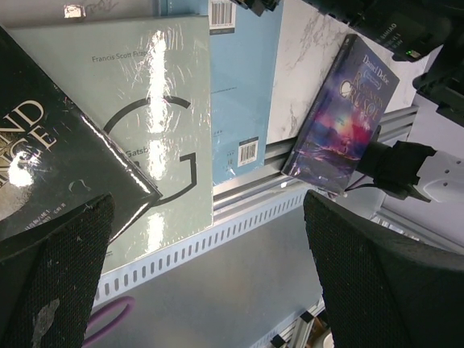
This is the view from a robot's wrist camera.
**Question:** If this photo is mirrored horizontally, which side of the teal book at (244, 38) will the black book at (30, 158) be on, left or right?
**Answer:** right

**Question:** Panning a tight window horizontally from the black book at (30, 158) toward the teal book at (244, 38): is that a pan to the right or left?
**Answer:** right

**Question:** If the teal book at (244, 38) were put where the dark blue book at (359, 86) is and the dark blue book at (359, 86) where the teal book at (244, 38) is, would the dark blue book at (359, 86) be moving toward the camera?
**Answer:** yes

**Question:** After mirroring the image left-to-right, which would appear higher, the black book at (30, 158) or the dark blue book at (359, 86)?
**Answer:** the dark blue book

**Question:** Subtracting the camera distance of the teal book at (244, 38) from that of the dark blue book at (359, 86), is the result negative or positive?
**Answer:** positive

**Question:** If someone viewed this photo upside down, would the black book at (30, 158) look higher than the dark blue book at (359, 86) to them?
**Answer:** yes

